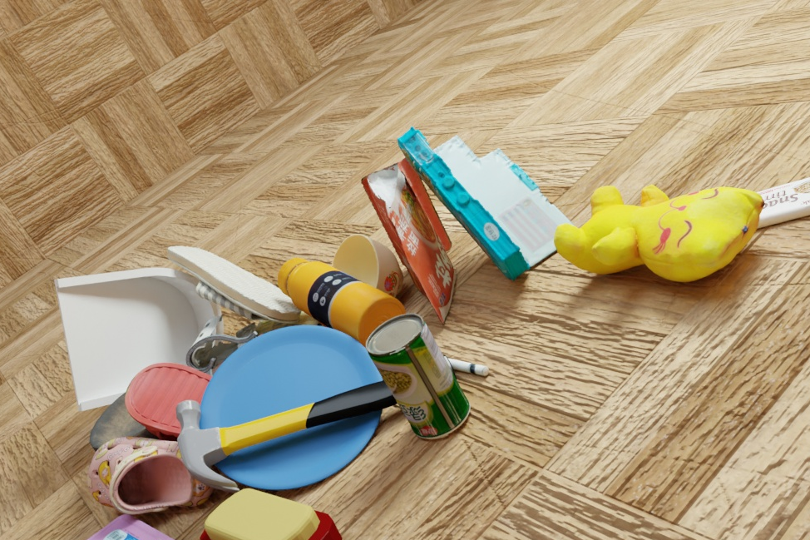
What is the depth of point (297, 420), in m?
0.85
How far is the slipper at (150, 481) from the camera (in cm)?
92.5
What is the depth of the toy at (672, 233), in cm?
82.5
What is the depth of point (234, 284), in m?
1.16
